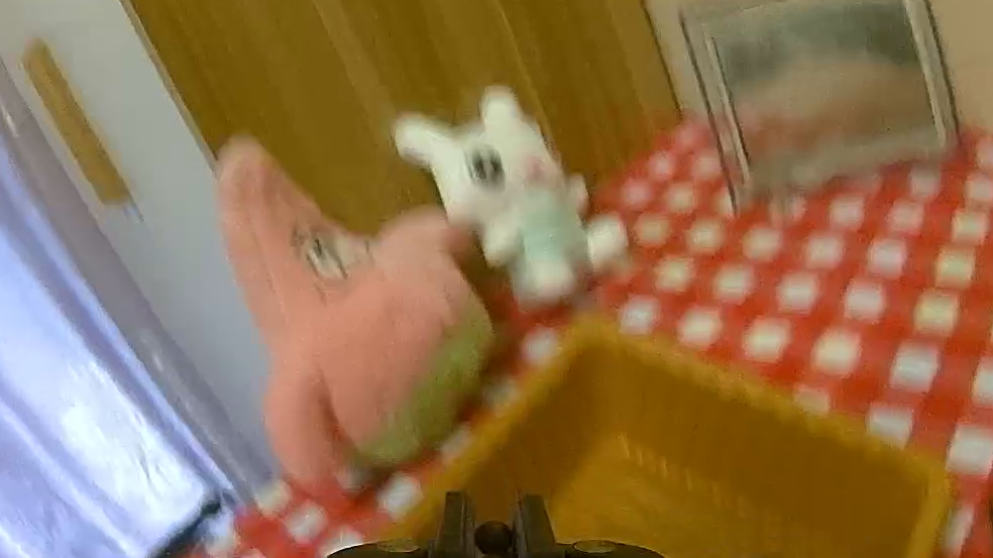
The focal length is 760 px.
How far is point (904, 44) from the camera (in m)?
0.539
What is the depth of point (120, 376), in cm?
129.9
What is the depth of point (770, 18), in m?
0.568
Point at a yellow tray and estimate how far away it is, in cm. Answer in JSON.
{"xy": [657, 446], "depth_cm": 41.0}
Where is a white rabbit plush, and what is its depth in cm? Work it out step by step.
Location: (501, 182)
Edges: (465, 225), (551, 152)
Span in the image = √((551 - 465)² + (225 - 152)²) = 113 px
True span ≈ 9.5 cm
Depth = focal length × true span / span in the image = 760 × 9.5 / 113 = 63.9 cm
